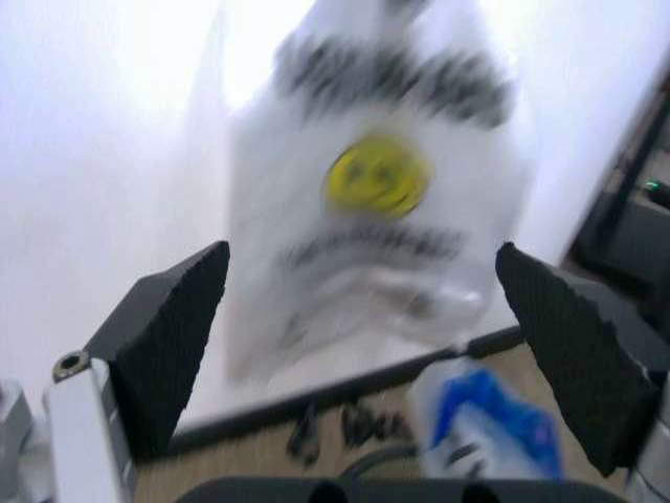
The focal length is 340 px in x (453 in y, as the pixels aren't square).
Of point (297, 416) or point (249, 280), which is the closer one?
point (249, 280)

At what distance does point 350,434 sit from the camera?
0.587m

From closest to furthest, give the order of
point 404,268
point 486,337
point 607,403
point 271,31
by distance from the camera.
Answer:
point 607,403 < point 271,31 < point 404,268 < point 486,337

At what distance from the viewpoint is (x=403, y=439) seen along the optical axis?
596 millimetres

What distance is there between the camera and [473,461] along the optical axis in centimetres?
26.8

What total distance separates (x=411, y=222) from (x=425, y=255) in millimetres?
40

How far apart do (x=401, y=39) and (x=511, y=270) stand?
25.0cm

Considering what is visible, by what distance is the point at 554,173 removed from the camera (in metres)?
0.554

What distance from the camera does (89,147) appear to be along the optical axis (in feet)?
0.931

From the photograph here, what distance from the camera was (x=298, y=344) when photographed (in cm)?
38.4

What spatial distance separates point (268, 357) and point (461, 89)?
0.287 metres

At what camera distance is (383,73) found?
1.071 ft

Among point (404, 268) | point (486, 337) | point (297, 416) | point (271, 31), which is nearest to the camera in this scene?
point (271, 31)

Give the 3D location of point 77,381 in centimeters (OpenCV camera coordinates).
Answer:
(-5.2, 2.0, 6.8)

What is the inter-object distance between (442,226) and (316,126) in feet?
0.614

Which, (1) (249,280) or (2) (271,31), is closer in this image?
(2) (271,31)

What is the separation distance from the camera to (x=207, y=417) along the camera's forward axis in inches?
19.70

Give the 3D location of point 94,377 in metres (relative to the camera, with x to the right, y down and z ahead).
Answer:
(-0.049, 0.019, 0.069)

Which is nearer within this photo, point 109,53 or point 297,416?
point 109,53

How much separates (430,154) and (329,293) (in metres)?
0.164

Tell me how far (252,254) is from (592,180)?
62.4 cm

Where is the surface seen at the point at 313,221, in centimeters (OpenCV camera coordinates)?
(-2.0, -2.3, 34.5)

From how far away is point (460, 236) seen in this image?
40.7 cm
